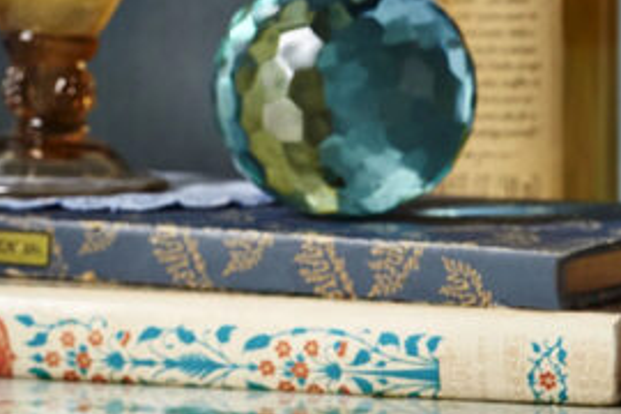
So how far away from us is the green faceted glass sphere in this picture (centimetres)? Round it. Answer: 99cm
